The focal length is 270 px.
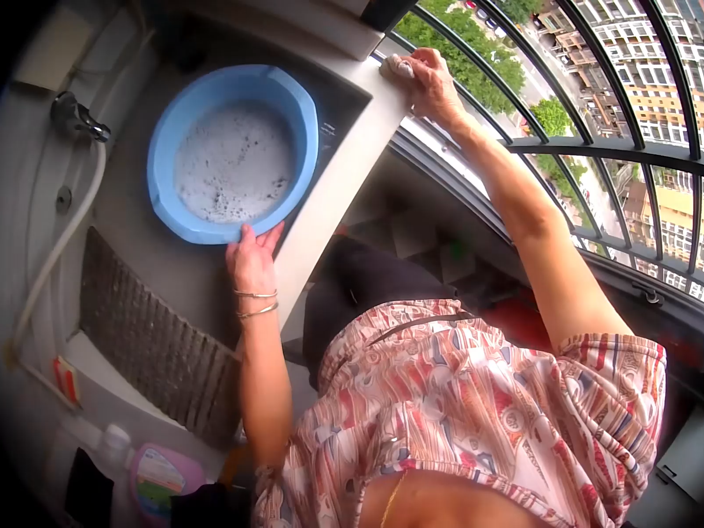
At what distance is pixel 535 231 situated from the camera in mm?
263

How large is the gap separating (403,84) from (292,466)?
47.4cm

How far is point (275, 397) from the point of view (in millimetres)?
309

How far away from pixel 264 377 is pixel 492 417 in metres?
0.27

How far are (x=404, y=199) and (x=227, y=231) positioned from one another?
3.810 feet

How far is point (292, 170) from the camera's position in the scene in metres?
0.42

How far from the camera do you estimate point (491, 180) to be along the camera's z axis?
0.978 feet

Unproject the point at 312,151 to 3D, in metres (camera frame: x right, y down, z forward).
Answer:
(-0.061, -0.164, 0.373)

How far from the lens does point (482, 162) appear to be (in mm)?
300

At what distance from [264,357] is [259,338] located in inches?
0.96

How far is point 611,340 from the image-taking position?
0.12 meters

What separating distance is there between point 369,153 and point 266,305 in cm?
25.2

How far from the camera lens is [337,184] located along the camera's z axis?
0.37 m

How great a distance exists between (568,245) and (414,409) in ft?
0.74

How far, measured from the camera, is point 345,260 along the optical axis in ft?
2.39

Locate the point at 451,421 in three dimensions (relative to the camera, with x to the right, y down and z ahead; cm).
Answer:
(6.6, 11.0, 15.5)

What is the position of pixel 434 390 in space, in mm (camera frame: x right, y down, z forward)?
(60, 96, 183)

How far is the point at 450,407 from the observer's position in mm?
162
